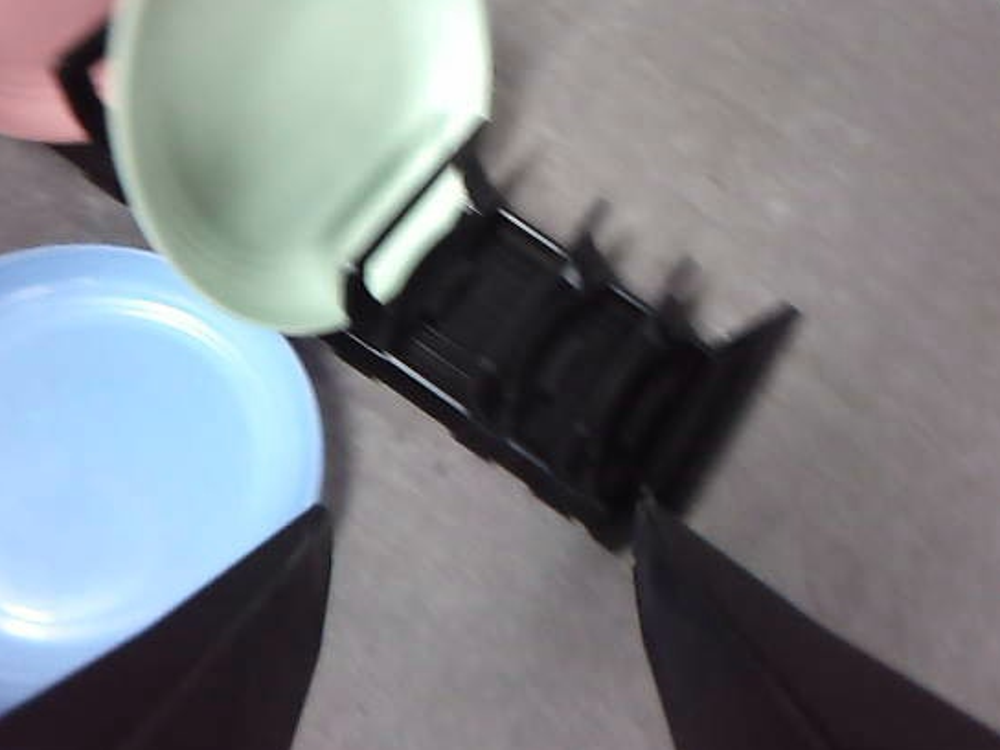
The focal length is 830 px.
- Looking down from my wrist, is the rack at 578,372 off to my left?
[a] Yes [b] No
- b
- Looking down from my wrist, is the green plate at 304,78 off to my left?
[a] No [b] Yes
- b
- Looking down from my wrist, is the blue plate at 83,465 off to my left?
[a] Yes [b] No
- a
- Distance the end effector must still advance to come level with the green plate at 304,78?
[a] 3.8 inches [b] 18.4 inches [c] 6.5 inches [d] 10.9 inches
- d
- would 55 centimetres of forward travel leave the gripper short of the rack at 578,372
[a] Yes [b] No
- b
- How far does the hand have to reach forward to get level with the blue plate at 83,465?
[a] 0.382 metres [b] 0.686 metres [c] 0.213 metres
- c
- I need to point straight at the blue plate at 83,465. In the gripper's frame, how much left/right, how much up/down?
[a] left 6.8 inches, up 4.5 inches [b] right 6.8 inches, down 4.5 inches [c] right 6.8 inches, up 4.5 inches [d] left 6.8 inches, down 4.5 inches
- d
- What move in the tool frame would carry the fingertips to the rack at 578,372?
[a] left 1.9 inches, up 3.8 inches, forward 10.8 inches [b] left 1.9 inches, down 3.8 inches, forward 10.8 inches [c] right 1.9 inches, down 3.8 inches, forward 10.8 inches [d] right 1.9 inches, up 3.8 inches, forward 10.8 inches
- c
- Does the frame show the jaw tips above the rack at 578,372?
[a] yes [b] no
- b
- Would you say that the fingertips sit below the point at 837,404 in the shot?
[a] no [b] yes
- b
